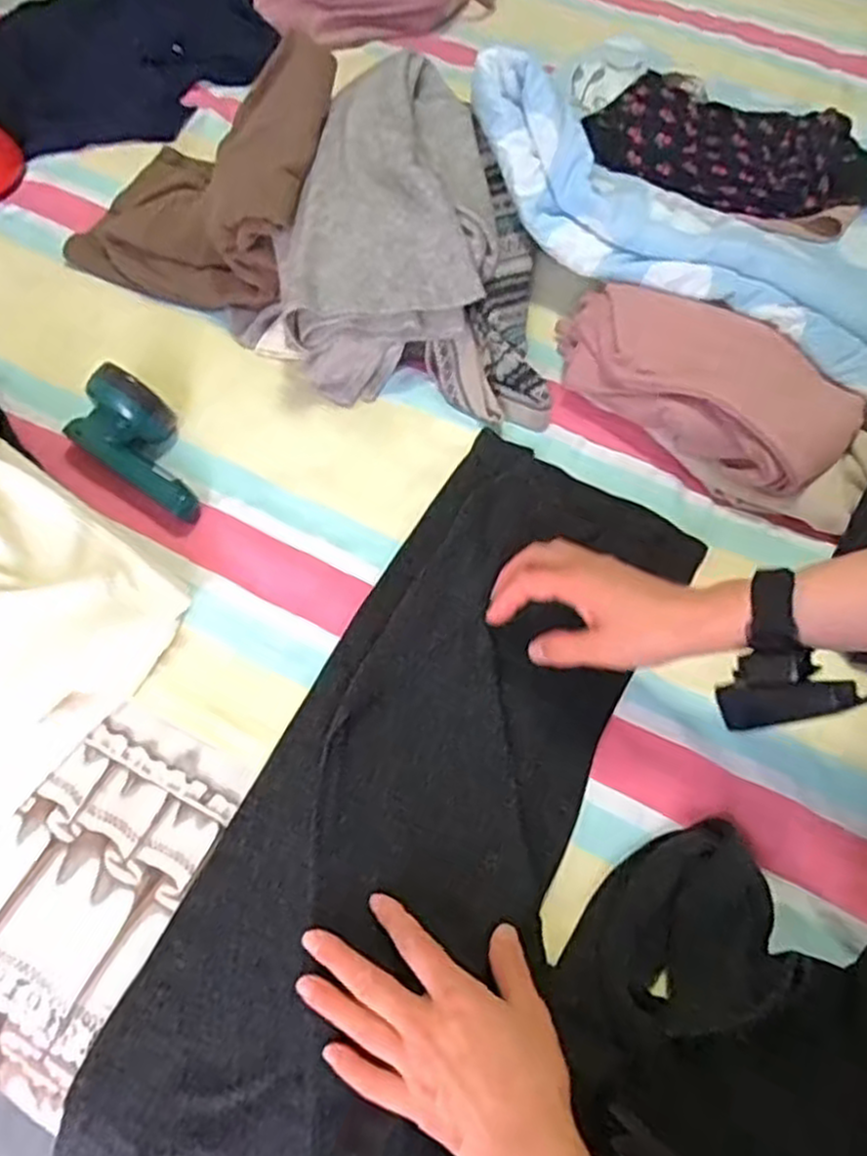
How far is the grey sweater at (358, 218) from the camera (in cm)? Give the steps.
Endpoints: (373, 65), (373, 399)
Real size ≈ 30.7 cm
Size in the image = 399 − 65 = 334 px
Focal length ≈ 760 px
Distance from the camera = focal length × real size ÷ size in the image = 760 × 30.7 ÷ 334 = 69.9 cm
